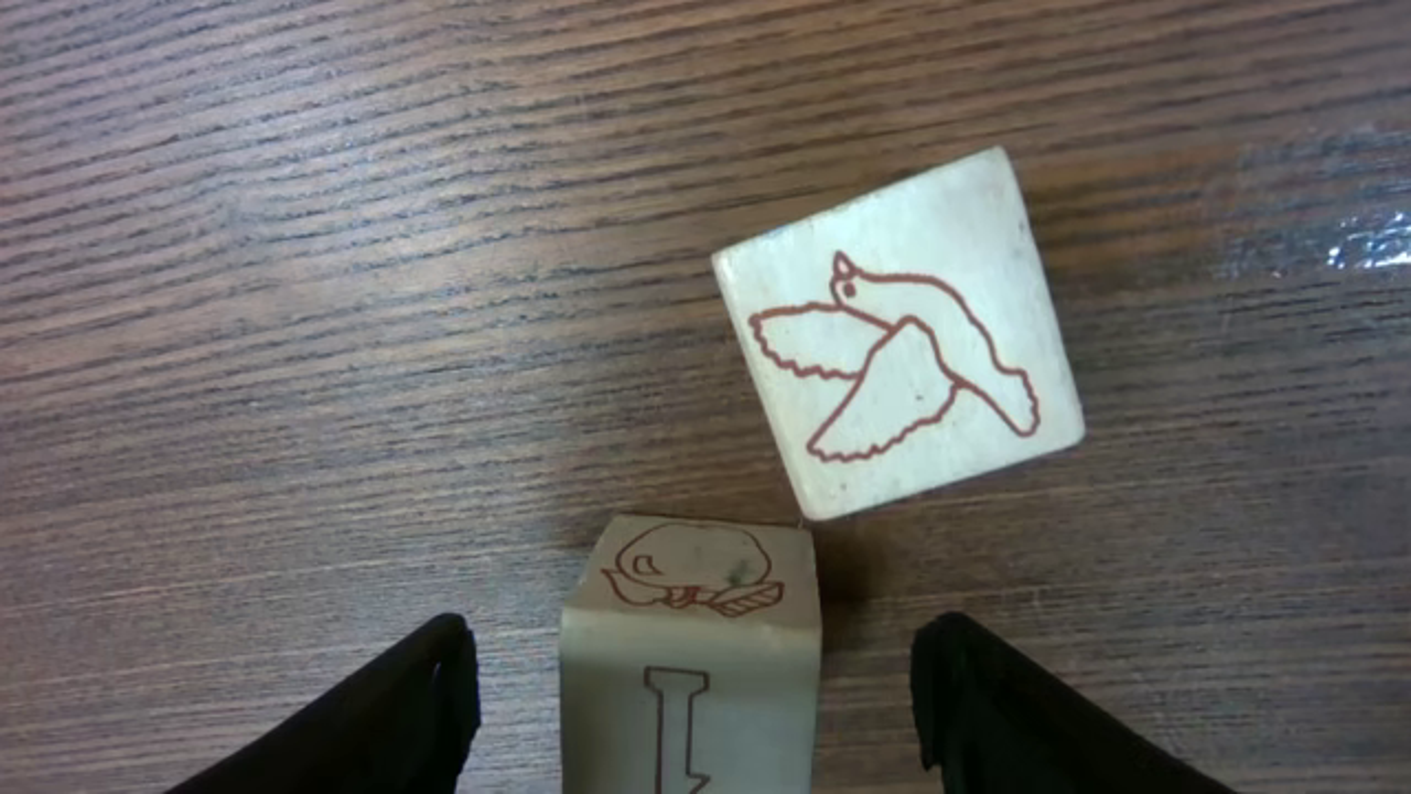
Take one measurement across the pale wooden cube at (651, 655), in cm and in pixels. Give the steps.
True span ~ 2.9 cm
Edges: (561, 655), (819, 655)
Apparent span = 819 - 561 = 258 px
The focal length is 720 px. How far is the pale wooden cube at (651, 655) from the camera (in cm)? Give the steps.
Distance from the camera = focal length * true span / apparent span = 720 * 2.9 / 258 = 8.1 cm
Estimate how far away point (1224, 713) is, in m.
0.106
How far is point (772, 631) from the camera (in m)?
0.080
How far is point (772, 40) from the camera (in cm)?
9.4
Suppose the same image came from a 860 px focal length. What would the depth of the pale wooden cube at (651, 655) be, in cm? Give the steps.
Distance from the camera = focal length * true span / apparent span = 860 * 2.9 / 258 = 9.7 cm
